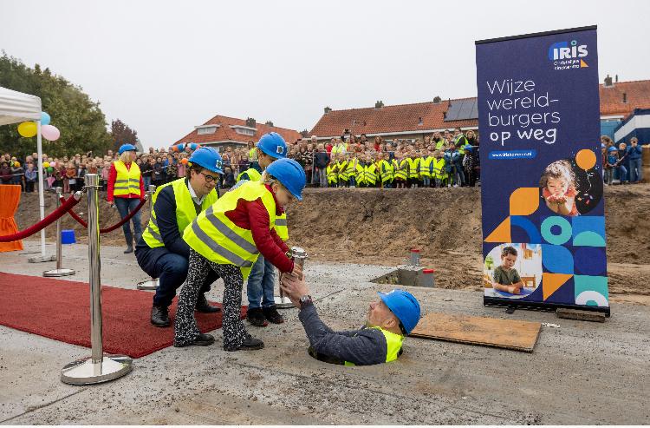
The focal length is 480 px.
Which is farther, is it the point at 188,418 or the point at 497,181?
the point at 497,181

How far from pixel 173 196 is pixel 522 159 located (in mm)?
3683

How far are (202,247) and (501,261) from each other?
3374 mm

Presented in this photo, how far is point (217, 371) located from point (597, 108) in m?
4.39

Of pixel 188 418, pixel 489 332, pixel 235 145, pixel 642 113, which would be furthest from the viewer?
pixel 235 145

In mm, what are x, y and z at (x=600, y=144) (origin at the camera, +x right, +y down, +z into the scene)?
(2777, -700, 4848)

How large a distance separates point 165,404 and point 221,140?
52.0m

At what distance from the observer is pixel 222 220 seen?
3826mm

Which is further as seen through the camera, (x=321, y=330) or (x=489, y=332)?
(x=489, y=332)

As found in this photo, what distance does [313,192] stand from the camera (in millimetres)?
15883

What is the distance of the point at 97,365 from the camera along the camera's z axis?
3484 mm

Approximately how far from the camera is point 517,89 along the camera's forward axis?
5.19 metres

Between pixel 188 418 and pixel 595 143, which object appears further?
pixel 595 143

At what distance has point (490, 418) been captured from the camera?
2.81 metres

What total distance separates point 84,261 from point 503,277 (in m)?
7.82

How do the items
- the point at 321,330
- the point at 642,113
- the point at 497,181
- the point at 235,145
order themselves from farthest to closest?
the point at 235,145
the point at 642,113
the point at 497,181
the point at 321,330

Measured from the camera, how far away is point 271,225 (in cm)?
412

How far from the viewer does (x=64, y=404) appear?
2996 millimetres

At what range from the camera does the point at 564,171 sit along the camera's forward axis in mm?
5027

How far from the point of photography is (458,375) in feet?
11.5

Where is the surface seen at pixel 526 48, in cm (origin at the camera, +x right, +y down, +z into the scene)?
(215, -176, 512)

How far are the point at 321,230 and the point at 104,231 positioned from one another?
8.69 metres

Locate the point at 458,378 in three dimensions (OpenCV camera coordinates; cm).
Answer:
(95, 118, 344)
